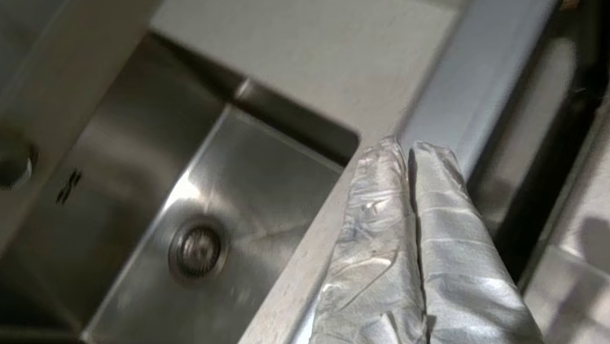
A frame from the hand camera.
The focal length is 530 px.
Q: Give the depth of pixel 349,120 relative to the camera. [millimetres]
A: Pixel 349,120 has a depth from the camera of 549 millimetres.
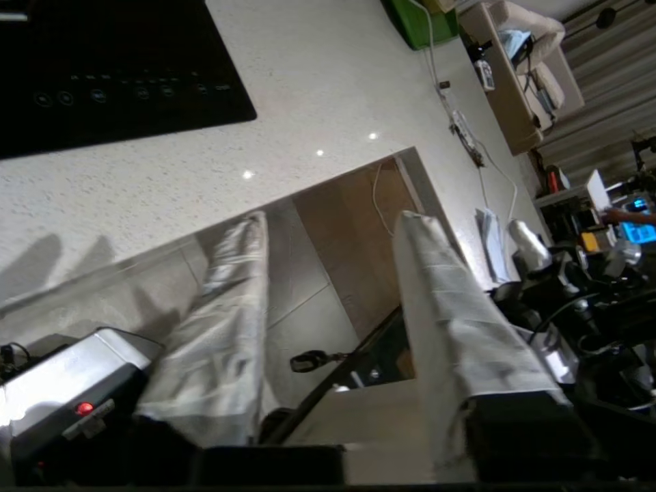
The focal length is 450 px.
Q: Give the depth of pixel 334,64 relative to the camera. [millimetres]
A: Pixel 334,64 has a depth from the camera of 687 millimetres.
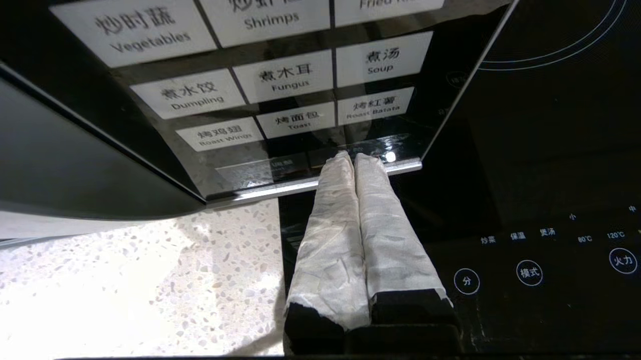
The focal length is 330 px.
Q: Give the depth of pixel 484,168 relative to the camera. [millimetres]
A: Pixel 484,168 has a depth from the camera of 178 millimetres.
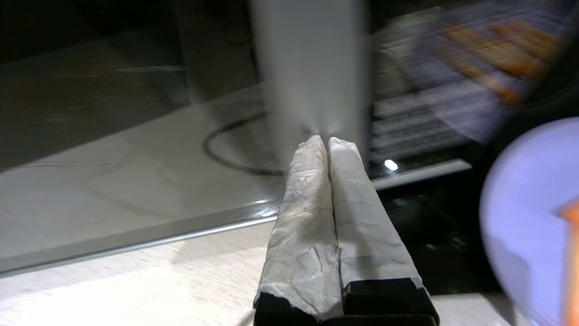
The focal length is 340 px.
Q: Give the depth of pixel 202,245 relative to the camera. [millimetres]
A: Pixel 202,245 has a depth from the camera of 327 millimetres.
